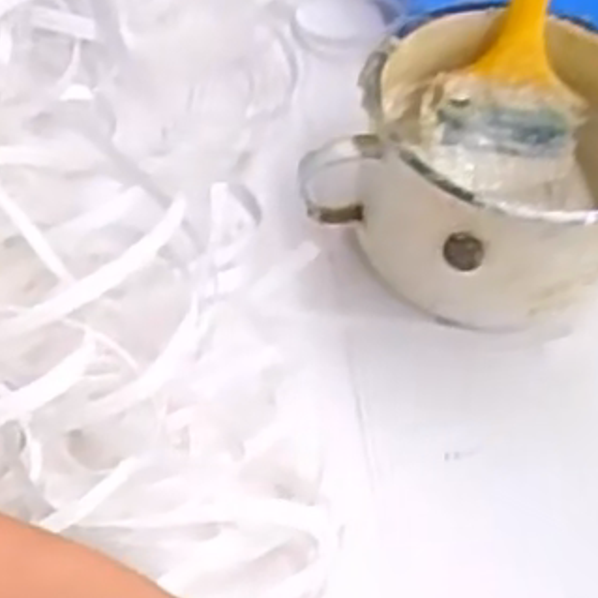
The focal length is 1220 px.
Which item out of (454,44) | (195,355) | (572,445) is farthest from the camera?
(454,44)

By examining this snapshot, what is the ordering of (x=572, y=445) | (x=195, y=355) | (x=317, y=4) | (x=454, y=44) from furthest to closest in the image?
1. (x=317, y=4)
2. (x=454, y=44)
3. (x=572, y=445)
4. (x=195, y=355)

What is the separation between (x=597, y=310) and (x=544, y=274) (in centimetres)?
5.4

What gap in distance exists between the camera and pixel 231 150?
2.080 ft

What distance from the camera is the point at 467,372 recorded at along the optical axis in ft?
1.87

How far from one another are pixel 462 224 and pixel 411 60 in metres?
0.11

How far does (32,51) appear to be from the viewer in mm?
664

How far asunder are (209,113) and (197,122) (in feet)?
0.05

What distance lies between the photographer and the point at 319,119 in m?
0.66

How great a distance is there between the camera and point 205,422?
19.47 inches

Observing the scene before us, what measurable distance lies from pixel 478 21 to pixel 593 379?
0.589 feet

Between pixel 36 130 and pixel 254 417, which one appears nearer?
pixel 254 417

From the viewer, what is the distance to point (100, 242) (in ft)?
1.74

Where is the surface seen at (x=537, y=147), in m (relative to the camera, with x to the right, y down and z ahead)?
(0.117, -0.074, 0.612)

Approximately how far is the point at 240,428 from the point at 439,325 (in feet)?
0.44

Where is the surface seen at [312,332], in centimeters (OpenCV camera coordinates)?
(0.6, 1.6, 57.4)

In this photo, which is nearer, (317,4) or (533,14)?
(533,14)

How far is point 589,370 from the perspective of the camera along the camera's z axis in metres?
0.57

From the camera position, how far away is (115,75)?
64.7 centimetres

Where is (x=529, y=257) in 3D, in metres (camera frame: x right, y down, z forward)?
(0.100, -0.018, 0.540)

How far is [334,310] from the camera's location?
0.59 metres

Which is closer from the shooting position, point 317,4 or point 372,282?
point 372,282

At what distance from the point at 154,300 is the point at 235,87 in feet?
0.68
